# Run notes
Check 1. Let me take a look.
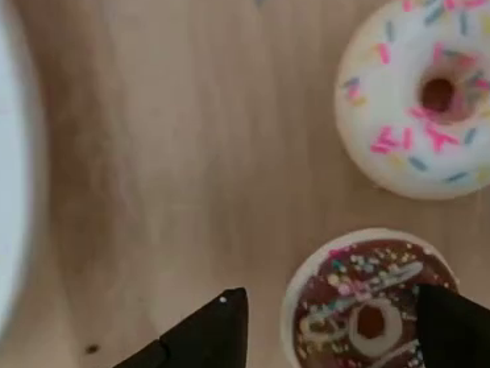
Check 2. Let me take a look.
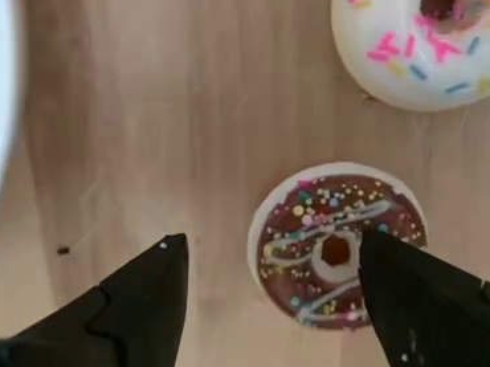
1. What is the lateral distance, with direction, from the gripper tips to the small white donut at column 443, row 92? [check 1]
0.028 meters to the right
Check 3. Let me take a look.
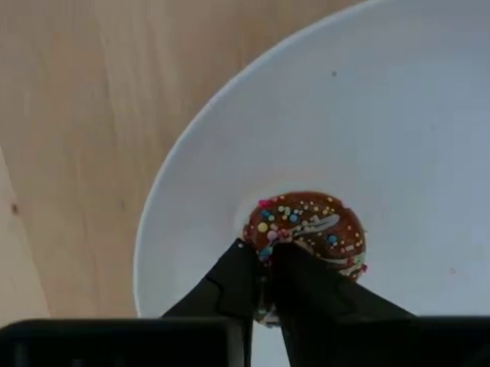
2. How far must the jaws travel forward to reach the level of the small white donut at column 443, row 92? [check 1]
0.014 meters
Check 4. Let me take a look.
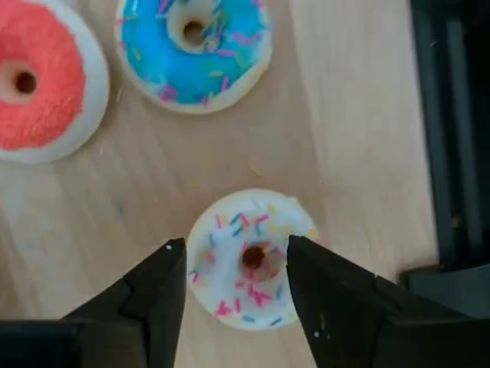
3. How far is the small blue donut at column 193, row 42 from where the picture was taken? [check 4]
0.102 meters
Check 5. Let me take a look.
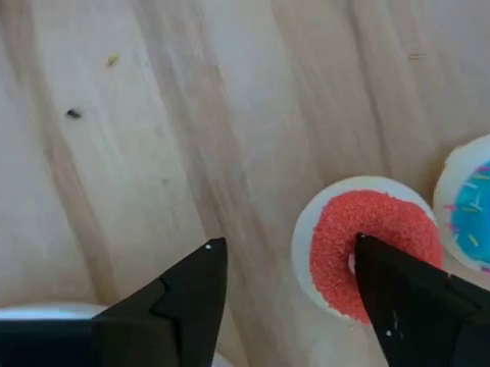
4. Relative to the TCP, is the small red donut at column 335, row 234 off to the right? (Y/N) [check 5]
Y
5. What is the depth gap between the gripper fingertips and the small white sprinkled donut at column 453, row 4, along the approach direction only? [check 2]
0.013 meters
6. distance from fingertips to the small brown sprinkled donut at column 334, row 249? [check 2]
0.017 meters
